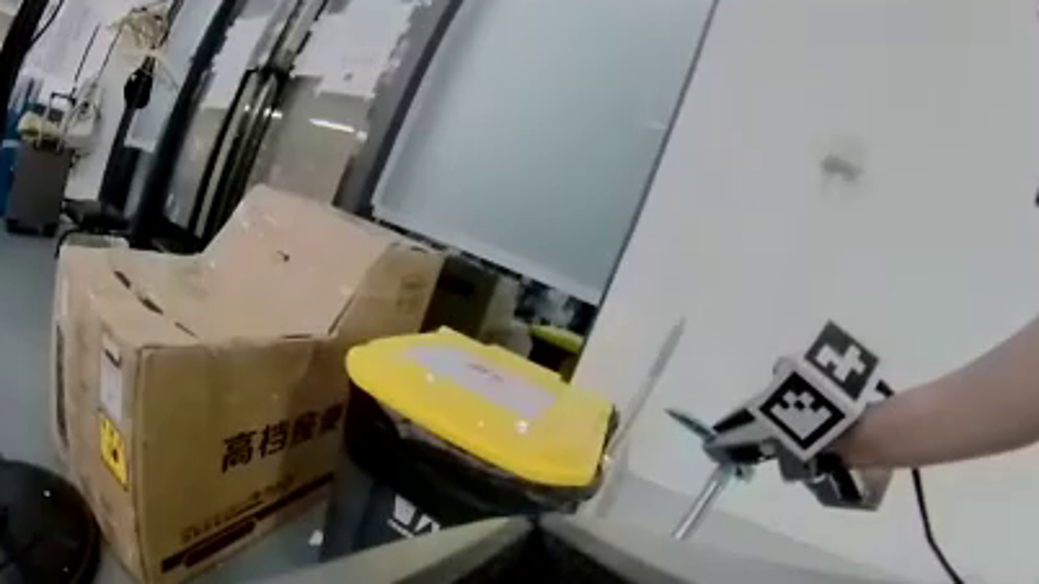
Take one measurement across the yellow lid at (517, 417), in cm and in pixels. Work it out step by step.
Real size ≈ 36.3 cm
Edge pixels: (371, 344), (600, 459)
Size in the image = √((600 - 371)² + (459 - 344)²) = 256 px
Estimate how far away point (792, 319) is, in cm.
69.7
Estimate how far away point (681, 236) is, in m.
0.74
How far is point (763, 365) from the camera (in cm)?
71.6
